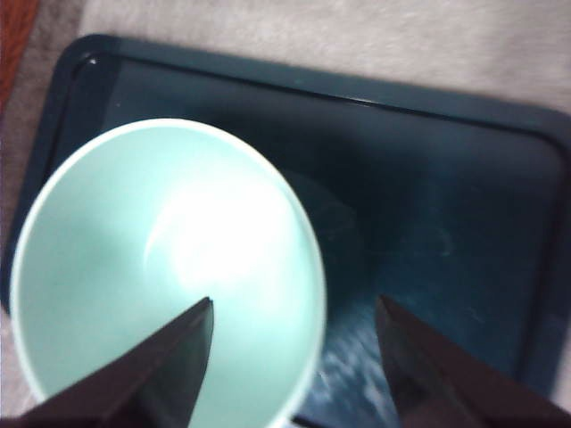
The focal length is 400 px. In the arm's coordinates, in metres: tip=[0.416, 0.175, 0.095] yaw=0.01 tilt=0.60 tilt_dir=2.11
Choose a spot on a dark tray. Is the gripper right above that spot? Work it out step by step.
Dark tray: at (433, 192)
Spot straight below the gripper: (307, 305)
Offset right in the image: about 0.041 m
Offset up in the image: about 0.046 m
Image right, in the arm's axes = (cos(yaw), sin(yaw)) = (cos(0.01), sin(0.01)) = (1.000, 0.010)
Image up, in the arm's axes = (-sin(yaw), cos(yaw)) = (-0.010, 1.000)
Move = offset right * image right + offset up * image up = 0.041 * (1.000, 0.010) + 0.046 * (-0.010, 1.000) = (0.041, 0.046) m
Target = tip + move = (0.416, 0.175) + (0.041, 0.046) = (0.457, 0.221) m
Distance to move = sqrt(0.041^2 + 0.046^2) = 0.062 m
Lined up (within 0.02 m)? 0.062 >= 0.02, so no
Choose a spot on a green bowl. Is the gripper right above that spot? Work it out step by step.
Green bowl: at (165, 214)
Spot straight below the gripper: (307, 305)
Offset right in the image: about -0.080 m
Offset up in the image: about 0.037 m
Image right, in the arm's axes = (cos(yaw), sin(yaw)) = (cos(0.01), sin(0.01)) = (1.000, 0.010)
Image up, in the arm's axes = (-sin(yaw), cos(yaw)) = (-0.010, 1.000)
Move = offset right * image right + offset up * image up = -0.080 * (1.000, 0.010) + 0.037 * (-0.010, 1.000) = (-0.080, 0.036) m
Target = tip + move = (0.416, 0.175) + (-0.080, 0.036) = (0.336, 0.211) m
Distance to move = sqrt((-0.080)^2 + 0.036^2) = 0.088 m
Lined up (within 0.02 m)? 0.088 >= 0.02, so no
